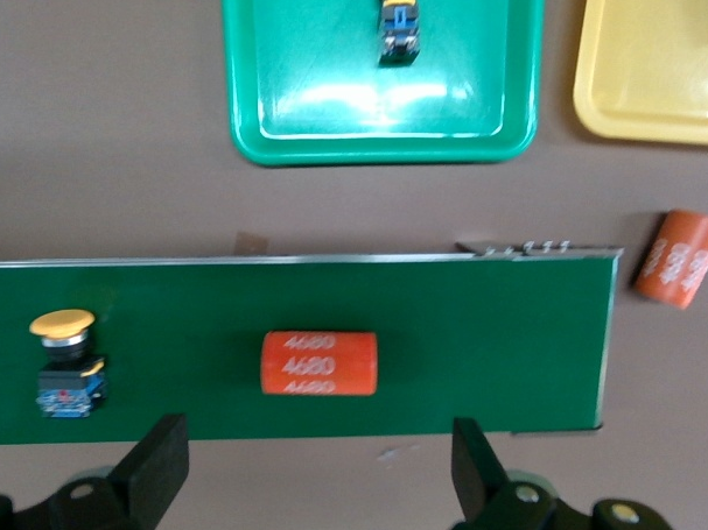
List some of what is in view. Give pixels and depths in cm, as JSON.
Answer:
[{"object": "orange-capped button", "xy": [68, 361], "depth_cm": 33.7}]

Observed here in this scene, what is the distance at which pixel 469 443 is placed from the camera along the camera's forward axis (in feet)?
0.42

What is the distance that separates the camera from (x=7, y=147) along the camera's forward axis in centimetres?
38.5

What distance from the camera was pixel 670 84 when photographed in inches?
15.31

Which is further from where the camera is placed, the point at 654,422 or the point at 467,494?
the point at 654,422

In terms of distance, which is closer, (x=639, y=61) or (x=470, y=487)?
(x=470, y=487)

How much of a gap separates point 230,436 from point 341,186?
9.06 inches

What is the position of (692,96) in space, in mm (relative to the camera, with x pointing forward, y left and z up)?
(392, -296, 148)

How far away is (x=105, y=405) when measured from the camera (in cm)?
36.1

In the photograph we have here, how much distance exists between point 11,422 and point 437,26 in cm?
47.8

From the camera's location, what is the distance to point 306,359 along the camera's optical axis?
0.32 metres

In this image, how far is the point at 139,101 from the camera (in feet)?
1.25

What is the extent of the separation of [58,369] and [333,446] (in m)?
0.26

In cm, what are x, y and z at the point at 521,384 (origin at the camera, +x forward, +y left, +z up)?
(36.9, -13.8, -9.9)

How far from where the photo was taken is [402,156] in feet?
1.23

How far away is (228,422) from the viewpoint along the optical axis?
365 millimetres

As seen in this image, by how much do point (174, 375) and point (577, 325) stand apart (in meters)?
0.33
